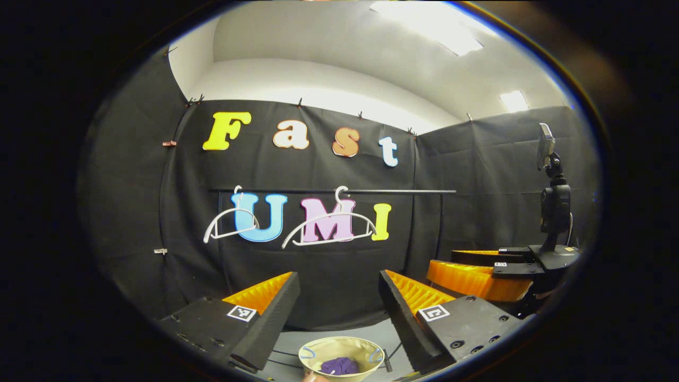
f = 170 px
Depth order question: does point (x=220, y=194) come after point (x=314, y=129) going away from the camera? No
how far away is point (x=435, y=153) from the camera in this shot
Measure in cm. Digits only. 109.9
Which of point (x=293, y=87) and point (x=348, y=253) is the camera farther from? point (x=293, y=87)
